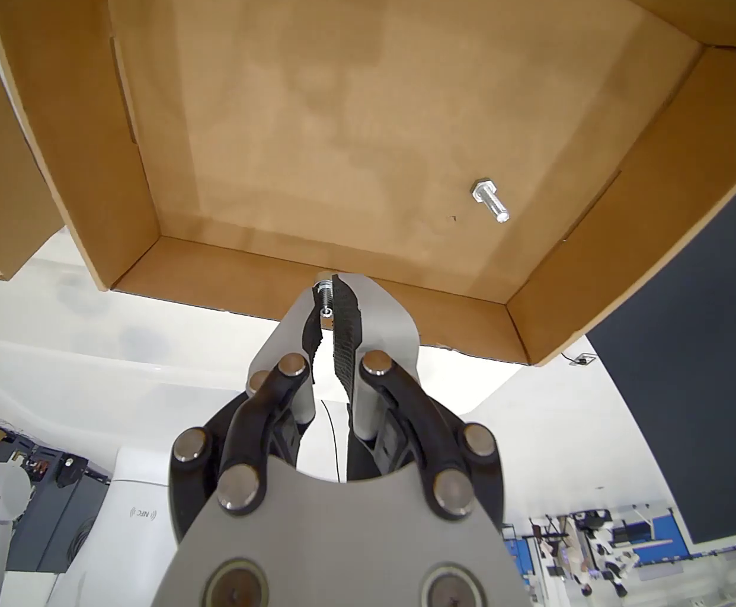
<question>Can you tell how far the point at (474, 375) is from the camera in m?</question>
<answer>0.365</answer>
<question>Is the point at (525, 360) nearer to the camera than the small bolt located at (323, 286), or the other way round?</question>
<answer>small bolt located at (323, 286)</answer>
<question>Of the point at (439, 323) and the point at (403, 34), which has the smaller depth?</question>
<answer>point at (403, 34)</answer>
